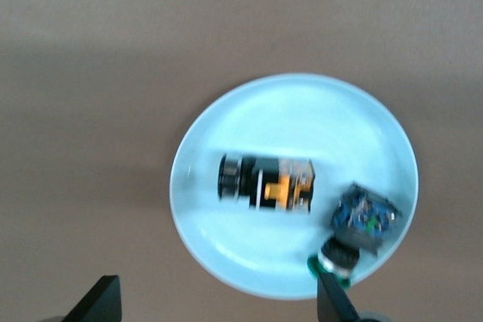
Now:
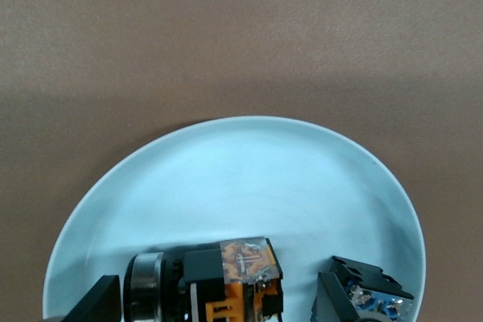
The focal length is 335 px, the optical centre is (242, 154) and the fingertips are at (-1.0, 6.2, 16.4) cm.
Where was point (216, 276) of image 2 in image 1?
[274, 169]
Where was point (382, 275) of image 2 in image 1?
[386, 200]
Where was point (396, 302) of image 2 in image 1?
[389, 215]
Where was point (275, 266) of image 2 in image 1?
[311, 172]
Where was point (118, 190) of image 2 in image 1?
[221, 113]
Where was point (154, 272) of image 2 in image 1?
[237, 165]
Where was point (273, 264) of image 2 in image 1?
[310, 171]
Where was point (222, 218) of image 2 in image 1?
[283, 140]
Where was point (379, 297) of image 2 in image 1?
[377, 207]
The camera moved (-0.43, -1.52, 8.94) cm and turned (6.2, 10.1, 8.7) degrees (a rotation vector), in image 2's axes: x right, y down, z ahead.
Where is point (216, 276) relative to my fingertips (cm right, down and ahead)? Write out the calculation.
In image 1: (274, 169)
Lens distortion: small
Without the rotation = (274, 169) rotated by (-6.2, -10.1, -8.7) degrees = (220, 205)
Disparity in y = 205 - 276 = -71 px
Pixels from centre = 205 - 154 = 51 px
Depth = (focal length * move down - pixels from centre * move ahead) / disparity = (335 * (-1.52) - 51 * 8.94) / (-71) = (-509.2 - 455.94) / (-71) = -965.14 / (-71) = 13.6 cm
Right of the camera = (x - centre x) * depth / focal length = (216 - 242) * 13.6 / 335 = -1.1 cm
Down from the camera = (y - centre y) * depth / focal length = (276 - 154) * 13.6 / 335 = 5.0 cm
Offset = (right, down, depth) - fingertips = (-1.1, 5.0, 13.6) - (-1.0, 6.2, 16.4) = (-0.1, -1.2, -2.8) cm
Between the fingers? maybe
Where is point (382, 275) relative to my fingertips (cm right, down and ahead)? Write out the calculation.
In image 1: (386, 200)
Lens distortion: small
Without the rotation = (386, 200) rotated by (-6.2, -10.1, -8.7) degrees = (330, 216)
Disparity in y = 216 - 275 = -59 px
Pixels from centre = 216 - 154 = 62 px
Depth = (focal length * move down - pixels from centre * move ahead) / disparity = (335 * (-1.52) - 62 * 8.94) / (-59) = (-509.2 - 554.28) / (-59) = -1063.48 / (-59) = 18.0 cm
Right of the camera = (x - centre x) * depth / focal length = (382 - 242) * 18.0 / 335 = 7.5 cm
Down from the camera = (y - centre y) * depth / focal length = (275 - 154) * 18.0 / 335 = 6.5 cm
Offset = (right, down, depth) - fingertips = (7.5, 6.5, 18.0) - (-1.0, 6.2, 16.4) = (8.5, 0.3, 1.6) cm
Between the fingers? no
